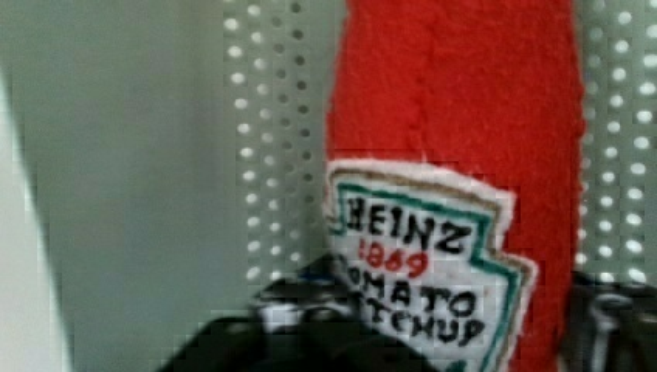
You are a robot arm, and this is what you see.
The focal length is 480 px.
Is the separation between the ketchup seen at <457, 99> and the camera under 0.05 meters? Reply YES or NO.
NO.

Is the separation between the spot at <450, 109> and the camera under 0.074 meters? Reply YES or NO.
NO.

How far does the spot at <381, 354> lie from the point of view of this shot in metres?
0.086 meters.

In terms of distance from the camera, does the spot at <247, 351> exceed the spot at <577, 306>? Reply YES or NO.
NO.

